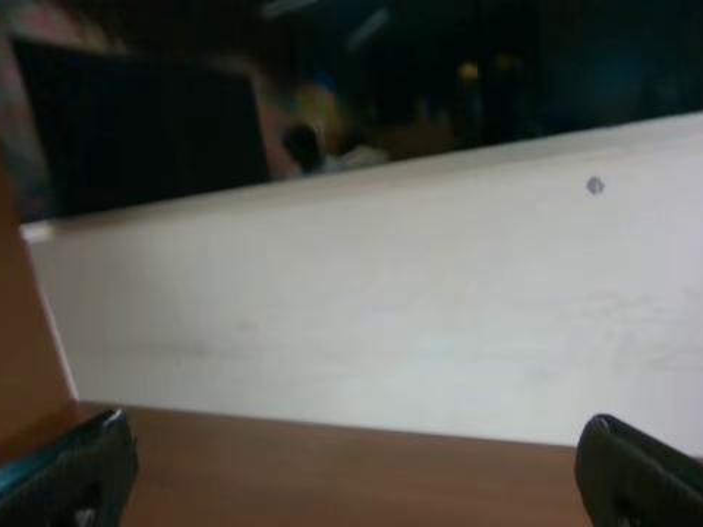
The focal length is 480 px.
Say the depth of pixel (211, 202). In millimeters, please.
763mm
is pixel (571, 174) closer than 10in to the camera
nope
